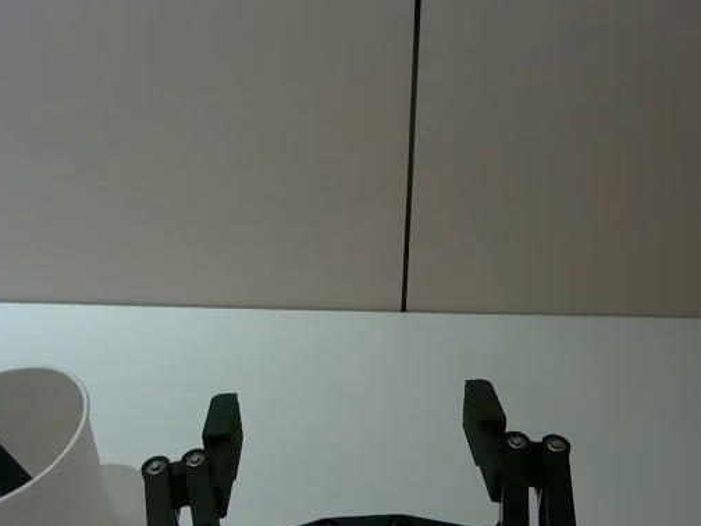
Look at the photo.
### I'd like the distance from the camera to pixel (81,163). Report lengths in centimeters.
51.2

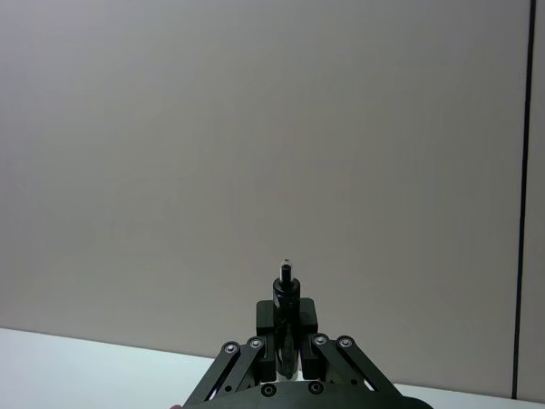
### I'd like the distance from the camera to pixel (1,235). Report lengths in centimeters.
71.8

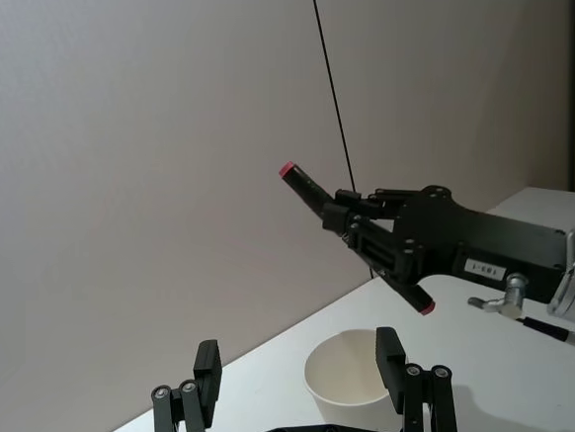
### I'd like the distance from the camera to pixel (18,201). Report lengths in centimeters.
42.1

